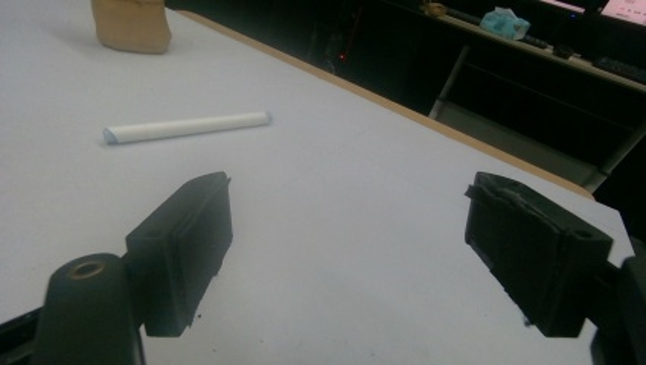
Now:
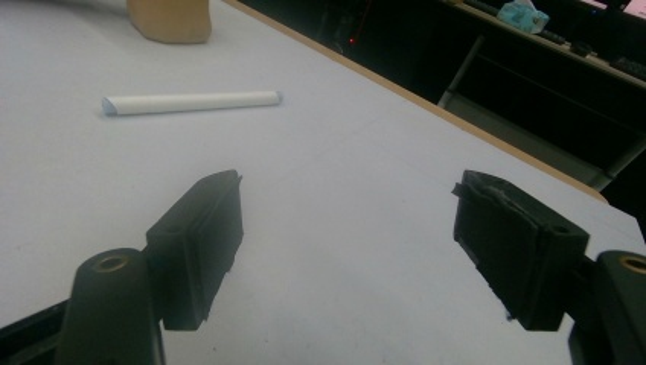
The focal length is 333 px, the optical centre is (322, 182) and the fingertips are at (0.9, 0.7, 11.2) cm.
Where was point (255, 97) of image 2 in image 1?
[246, 119]
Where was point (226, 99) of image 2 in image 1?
[218, 122]
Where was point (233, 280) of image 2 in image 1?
[224, 288]
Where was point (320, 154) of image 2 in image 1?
[310, 168]
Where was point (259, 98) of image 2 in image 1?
[250, 119]
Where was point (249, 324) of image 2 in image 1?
[239, 330]
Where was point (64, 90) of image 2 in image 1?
[67, 123]
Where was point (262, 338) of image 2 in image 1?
[253, 345]
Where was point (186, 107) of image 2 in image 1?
[181, 132]
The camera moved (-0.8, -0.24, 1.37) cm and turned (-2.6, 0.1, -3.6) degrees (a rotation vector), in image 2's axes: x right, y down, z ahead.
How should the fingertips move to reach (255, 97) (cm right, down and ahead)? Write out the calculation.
In image 1: (246, 119)
Lens distortion: small
Corrected for the turn = (246, 119) rotated by (2.6, -0.1, 3.6) degrees = (249, 98)
Parallax in x = 249 - 255 = -6 px, too small to triangulate
Depth: about 29.6 cm
Right of the camera = (x - centre x) * depth / focal length = (255 - 322) * 29.6 / 333 = -6.0 cm
Down from the camera = (y - centre y) * depth / focal length = (97 - 182) * 29.6 / 333 = -7.6 cm
Offset = (right, down, depth) - fingertips = (-6.0, -7.6, 29.6) - (0.9, 0.7, 11.2) = (-6.9, -8.3, 18.4) cm
If I closed now, would that point be between the fingertips? no
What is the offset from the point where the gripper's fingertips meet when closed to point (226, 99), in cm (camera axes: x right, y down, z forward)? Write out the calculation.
In image 1: (218, 122)
Lens distortion: small
Corrected for the turn = (218, 122) rotated by (2.6, -0.1, 3.6) degrees = (221, 100)
Parallax in x = 221 - 226 = -5 px, too small to triangulate
Depth: about 27.9 cm
Right of the camera = (x - centre x) * depth / focal length = (226 - 322) * 27.9 / 333 = -8.0 cm
Down from the camera = (y - centre y) * depth / focal length = (99 - 182) * 27.9 / 333 = -7.0 cm
Offset = (right, down, depth) - fingertips = (-8.0, -7.0, 27.9) - (0.9, 0.7, 11.2) = (-8.9, -7.7, 16.7) cm
If I closed now, would that point be between the fingertips? no
